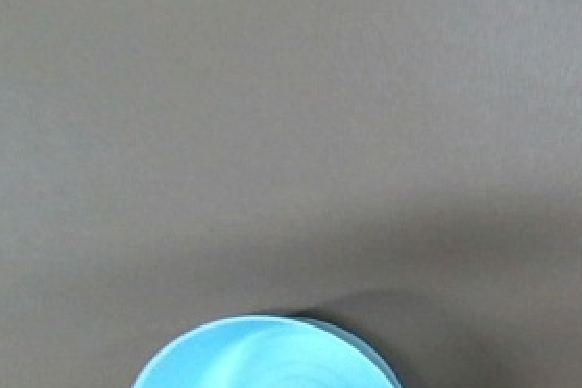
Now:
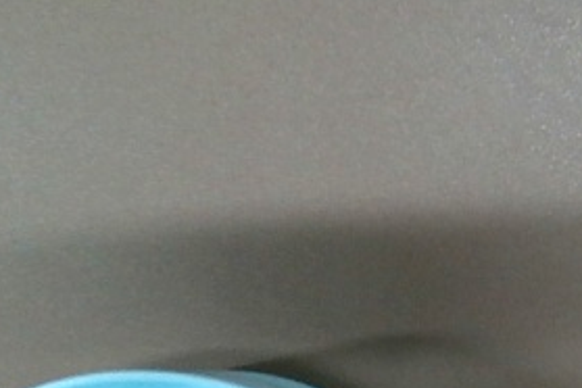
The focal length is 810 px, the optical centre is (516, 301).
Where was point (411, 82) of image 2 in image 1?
[359, 157]
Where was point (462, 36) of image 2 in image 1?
[383, 130]
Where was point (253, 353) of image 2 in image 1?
[292, 308]
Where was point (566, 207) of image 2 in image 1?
[448, 214]
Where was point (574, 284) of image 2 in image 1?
[457, 254]
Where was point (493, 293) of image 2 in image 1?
[415, 263]
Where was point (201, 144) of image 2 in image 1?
[252, 200]
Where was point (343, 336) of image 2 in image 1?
[338, 294]
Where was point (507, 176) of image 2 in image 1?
[415, 201]
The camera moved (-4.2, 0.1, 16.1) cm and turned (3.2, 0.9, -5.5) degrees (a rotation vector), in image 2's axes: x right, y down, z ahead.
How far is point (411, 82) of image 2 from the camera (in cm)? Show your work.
Same point in image 1: (359, 157)
Lens distortion: small
Corrected for the turn = (359, 157) rotated by (-3.2, -0.9, 5.5) degrees = (360, 188)
Shift in y = 188 - 82 = 106 px
Pixels from centre = 188 - 301 = -113 px
Depth = (focal length * move down - pixels from centre * move ahead) / shift = (810 * 0.1 - (-113) * 16.1) / 106 = (81 - (-1819.3)) / 106 = 1900.3 / 106 = 17.9 cm
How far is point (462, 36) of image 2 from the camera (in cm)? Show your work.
Same point in image 1: (383, 130)
Lens distortion: small
Corrected for the turn = (383, 130) rotated by (-3.2, -0.9, 5.5) degrees = (386, 164)
Shift in y = 164 - 36 = 128 px
Pixels from centre = 164 - 301 = -137 px
Depth = (focal length * move down - pixels from centre * move ahead) / shift = (810 * 0.1 - (-137) * 16.1) / 128 = (81 - (-2205.7)) / 128 = 2286.7 / 128 = 17.9 cm
